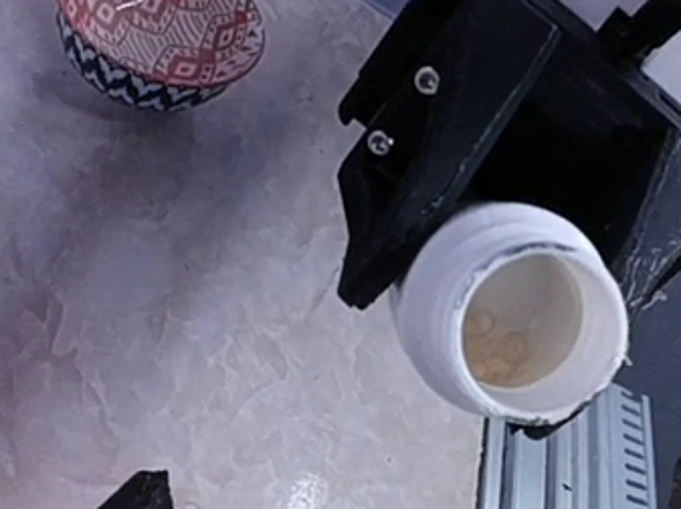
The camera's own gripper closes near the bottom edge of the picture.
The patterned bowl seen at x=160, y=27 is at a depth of 39.4 cm.
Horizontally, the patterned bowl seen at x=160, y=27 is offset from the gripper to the left.
